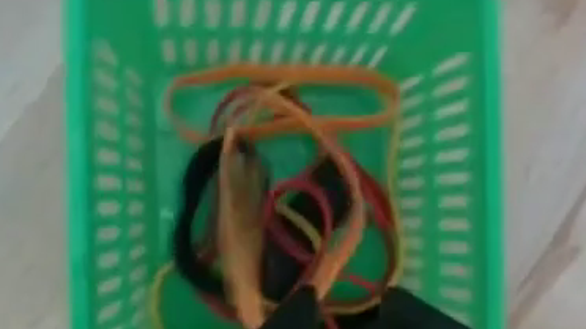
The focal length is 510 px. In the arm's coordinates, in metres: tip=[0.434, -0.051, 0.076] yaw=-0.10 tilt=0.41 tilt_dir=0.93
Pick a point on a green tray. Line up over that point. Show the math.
Green tray: at (170, 14)
Spot straight below the gripper: (295, 273)
Gap right in the picture ≈ -0.039 m
Gap up in the picture ≈ 0.076 m
Picture right, in the arm's axes = (cos(yaw), sin(yaw)) = (cos(-0.10), sin(-0.10)) = (0.995, -0.100)
Picture up, in the arm's axes = (-sin(yaw), cos(yaw)) = (0.100, 0.995)
Move = gap right * picture right + gap up * picture up = -0.039 * (0.995, -0.100) + 0.076 * (0.100, 0.995) = (-0.031, 0.080) m
New position = tip + move = (0.434, -0.051) + (-0.031, 0.080) = (0.403, 0.029) m
Length of the move = sqrt((-0.031)^2 + 0.080^2) = 0.086 m
Already lined up (within 0.02 m)? 0.086 >= 0.02, so no
